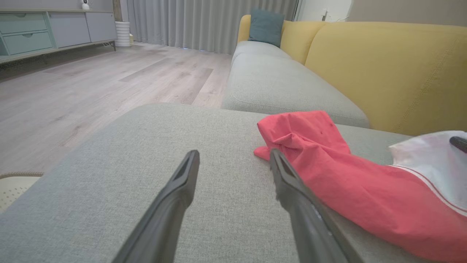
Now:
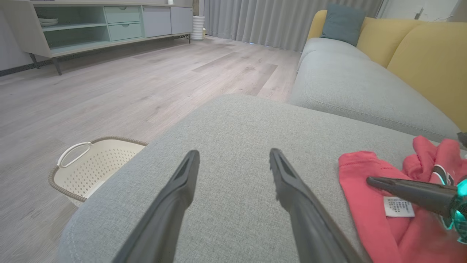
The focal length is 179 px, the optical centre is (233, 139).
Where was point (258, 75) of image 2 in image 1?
[194, 79]
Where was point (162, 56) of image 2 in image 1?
[82, 68]
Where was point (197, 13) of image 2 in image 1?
[120, 18]
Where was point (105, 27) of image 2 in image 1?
[1, 39]
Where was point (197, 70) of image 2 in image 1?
[126, 80]
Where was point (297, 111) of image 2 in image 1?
[218, 115]
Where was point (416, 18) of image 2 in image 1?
[323, 20]
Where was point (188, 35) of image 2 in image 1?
[112, 42]
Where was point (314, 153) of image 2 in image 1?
[229, 156]
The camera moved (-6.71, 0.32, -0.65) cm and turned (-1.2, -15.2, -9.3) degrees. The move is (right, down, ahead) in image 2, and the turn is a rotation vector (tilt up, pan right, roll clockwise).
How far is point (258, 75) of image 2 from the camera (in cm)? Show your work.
Match in image 1: (194, 79)
Lens distortion: small
With the camera's turn undone = (194, 79) rotated by (1.2, 15.2, 9.3) degrees = (252, 74)
Parallax in x = 252 − 258 = -6 px, too small to triangulate
Depth ≈ 186.6 cm
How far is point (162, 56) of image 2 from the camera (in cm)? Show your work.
Match in image 1: (82, 68)
Lens distortion: too large to triangulate
Depth ≈ 204.7 cm
